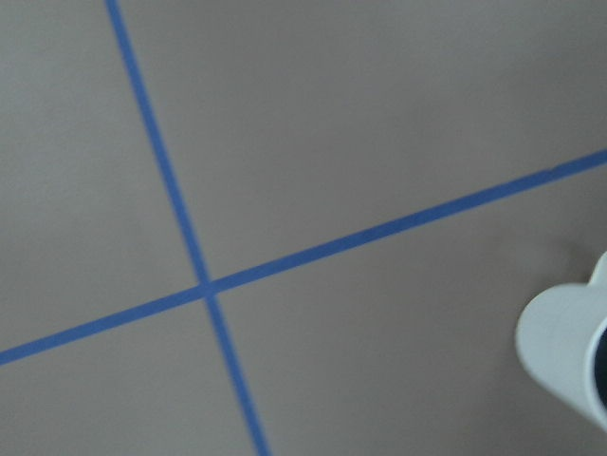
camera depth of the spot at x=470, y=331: 319 mm
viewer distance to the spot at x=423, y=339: 322 mm
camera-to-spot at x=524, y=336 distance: 307 mm
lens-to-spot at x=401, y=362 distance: 323 mm
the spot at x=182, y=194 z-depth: 344 mm
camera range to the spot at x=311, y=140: 336 mm
